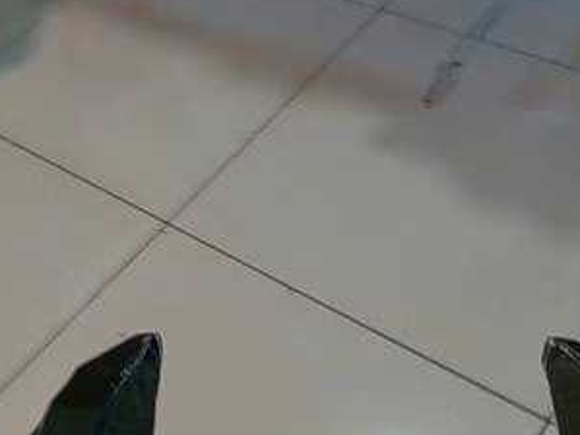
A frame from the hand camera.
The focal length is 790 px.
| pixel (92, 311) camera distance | 41 in. |
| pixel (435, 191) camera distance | 43 in. |
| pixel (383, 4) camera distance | 54 in. |
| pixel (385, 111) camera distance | 47 in. |
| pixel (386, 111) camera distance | 47 in. |
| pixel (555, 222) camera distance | 40 in. |
